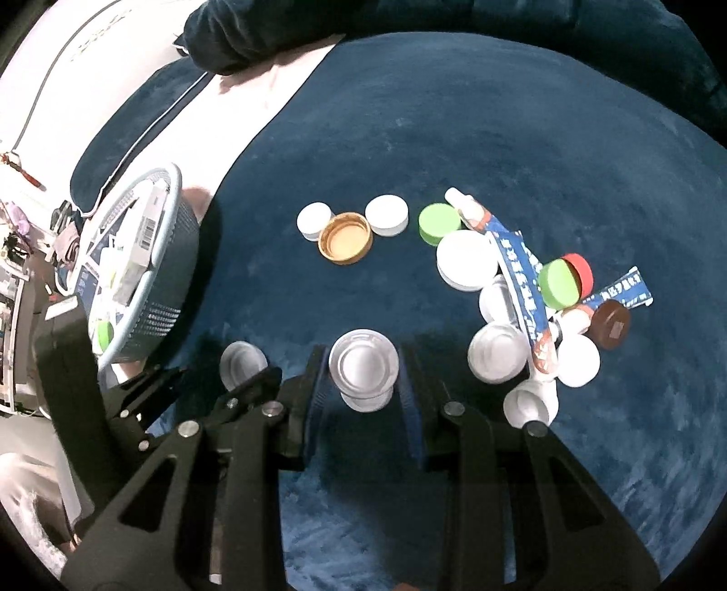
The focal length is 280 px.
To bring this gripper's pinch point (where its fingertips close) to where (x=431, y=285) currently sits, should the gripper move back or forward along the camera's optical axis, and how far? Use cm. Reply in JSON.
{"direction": "forward", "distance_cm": 4.5}

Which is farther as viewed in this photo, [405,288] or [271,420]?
[405,288]

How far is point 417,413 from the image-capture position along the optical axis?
0.080 meters

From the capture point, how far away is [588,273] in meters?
0.123

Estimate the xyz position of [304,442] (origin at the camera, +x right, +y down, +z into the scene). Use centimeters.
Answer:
(-1.5, 4.3, 6.9)

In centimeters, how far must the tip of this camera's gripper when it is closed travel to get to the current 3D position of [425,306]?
6.3

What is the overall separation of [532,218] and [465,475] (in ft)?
0.592

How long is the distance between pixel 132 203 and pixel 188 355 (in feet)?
0.711

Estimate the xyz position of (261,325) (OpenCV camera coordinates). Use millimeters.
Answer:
(-75, 27, 205)

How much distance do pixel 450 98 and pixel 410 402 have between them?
29.8 cm

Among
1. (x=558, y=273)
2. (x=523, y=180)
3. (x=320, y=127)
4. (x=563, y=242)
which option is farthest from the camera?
(x=320, y=127)

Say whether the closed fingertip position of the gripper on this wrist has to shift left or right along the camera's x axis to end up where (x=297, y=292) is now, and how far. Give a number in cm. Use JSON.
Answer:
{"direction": "left", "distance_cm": 4.7}

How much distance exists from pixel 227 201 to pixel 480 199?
0.859ft

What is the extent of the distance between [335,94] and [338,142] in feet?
0.395

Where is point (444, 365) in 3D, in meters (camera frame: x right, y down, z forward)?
(0.050, 0.044, 0.154)

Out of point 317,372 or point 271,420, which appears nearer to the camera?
point 271,420

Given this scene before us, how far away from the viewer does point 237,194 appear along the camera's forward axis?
28.2cm

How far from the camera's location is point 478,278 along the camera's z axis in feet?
0.511

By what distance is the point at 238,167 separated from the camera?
1.000ft

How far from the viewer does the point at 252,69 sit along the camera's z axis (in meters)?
0.465

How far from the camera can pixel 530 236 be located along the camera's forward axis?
165mm

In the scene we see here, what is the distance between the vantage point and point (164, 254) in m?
0.186

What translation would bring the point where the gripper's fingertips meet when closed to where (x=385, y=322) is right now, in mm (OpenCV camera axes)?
(15, -16, 46)

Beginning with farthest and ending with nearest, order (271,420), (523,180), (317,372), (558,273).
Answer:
(523,180) > (558,273) > (317,372) > (271,420)

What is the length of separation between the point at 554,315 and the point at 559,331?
0.010m

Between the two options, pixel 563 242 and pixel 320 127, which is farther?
pixel 320 127

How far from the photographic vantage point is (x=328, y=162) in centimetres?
25.3
